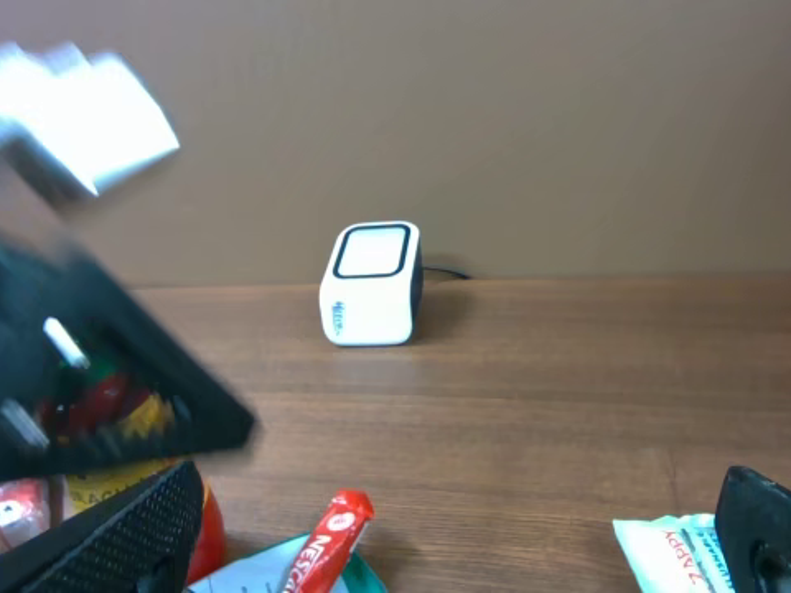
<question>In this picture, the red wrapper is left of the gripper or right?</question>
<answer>Left</answer>
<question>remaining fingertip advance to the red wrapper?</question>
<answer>~12 centimeters</answer>
